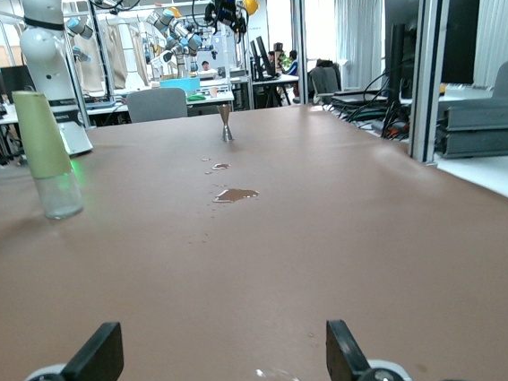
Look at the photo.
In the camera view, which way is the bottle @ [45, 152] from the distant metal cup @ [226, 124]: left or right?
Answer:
Left.
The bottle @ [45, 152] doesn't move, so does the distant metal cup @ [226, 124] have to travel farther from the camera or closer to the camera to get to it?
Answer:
Closer.
